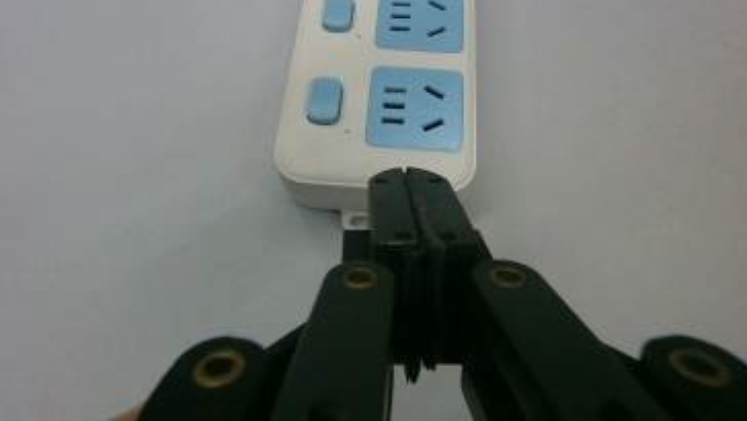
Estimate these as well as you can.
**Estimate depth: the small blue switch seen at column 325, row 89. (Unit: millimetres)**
The range from the camera to the small blue switch seen at column 325, row 89 is 165 millimetres.

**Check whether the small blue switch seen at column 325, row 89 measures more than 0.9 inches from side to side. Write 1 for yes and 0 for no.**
0

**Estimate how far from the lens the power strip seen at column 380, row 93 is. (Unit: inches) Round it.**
In this image, the depth of the power strip seen at column 380, row 93 is roughly 7 inches.

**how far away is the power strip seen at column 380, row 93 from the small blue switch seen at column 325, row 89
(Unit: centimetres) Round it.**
The straight-line distance between the small blue switch seen at column 325, row 89 and the power strip seen at column 380, row 93 is 2 centimetres.

